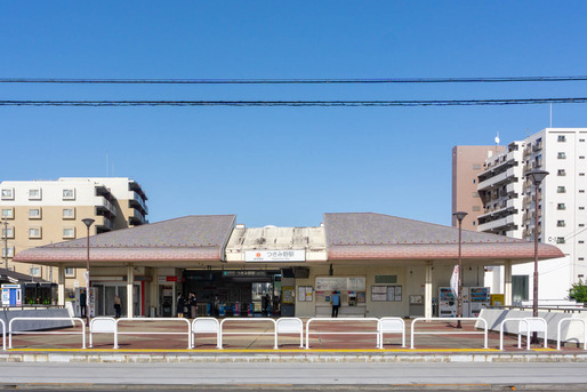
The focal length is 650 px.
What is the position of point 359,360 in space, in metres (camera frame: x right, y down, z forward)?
(1.64, 4.11, 16.26)

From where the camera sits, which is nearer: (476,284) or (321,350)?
(321,350)

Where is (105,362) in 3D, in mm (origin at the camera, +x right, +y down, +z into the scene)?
(-4643, 4123, 16095)

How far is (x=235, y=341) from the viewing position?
21.3m

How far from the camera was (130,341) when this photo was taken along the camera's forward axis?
2129cm

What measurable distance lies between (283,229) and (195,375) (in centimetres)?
2745

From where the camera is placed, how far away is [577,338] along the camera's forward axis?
19671 mm

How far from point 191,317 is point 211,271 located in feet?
18.9

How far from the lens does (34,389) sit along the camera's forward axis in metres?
12.5

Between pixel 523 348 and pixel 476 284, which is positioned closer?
pixel 523 348

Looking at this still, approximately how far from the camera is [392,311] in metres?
37.5

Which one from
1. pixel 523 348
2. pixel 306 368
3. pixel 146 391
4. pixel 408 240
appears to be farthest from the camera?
pixel 408 240

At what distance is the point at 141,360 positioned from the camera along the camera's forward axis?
16.2 m

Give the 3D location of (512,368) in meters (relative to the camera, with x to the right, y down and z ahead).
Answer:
(5.12, 4.04, 15.22)

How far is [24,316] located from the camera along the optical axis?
26.5 meters

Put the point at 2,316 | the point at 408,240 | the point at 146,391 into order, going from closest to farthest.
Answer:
1. the point at 146,391
2. the point at 2,316
3. the point at 408,240

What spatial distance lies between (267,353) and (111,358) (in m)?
3.89

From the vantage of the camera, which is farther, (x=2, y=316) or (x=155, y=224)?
(x=155, y=224)

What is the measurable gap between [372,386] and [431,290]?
23.1 m

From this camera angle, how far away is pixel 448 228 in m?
37.0

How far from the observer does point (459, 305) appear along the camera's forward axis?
113 ft

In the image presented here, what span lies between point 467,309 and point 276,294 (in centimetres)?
1206

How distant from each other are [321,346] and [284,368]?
14.4 ft
